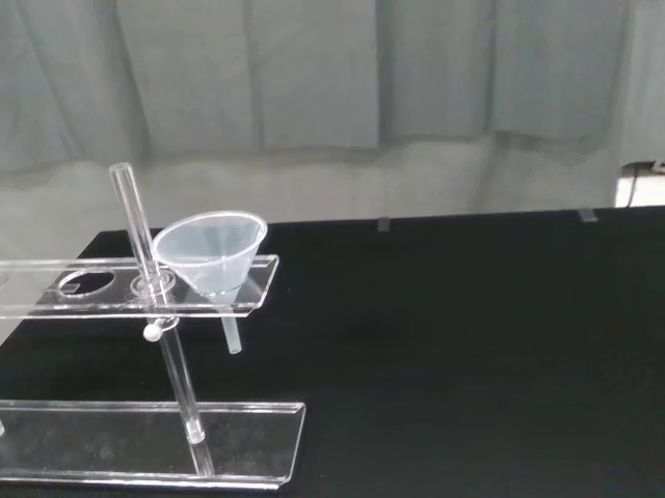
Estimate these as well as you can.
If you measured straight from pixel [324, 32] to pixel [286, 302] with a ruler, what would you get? 0.491 m
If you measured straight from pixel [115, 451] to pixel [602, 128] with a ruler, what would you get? 0.961 m
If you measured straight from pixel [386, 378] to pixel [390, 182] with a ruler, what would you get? 0.637 m
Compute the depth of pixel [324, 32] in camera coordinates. 1.048 m
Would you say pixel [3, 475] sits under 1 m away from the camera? Yes
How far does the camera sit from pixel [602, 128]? 1.144 m
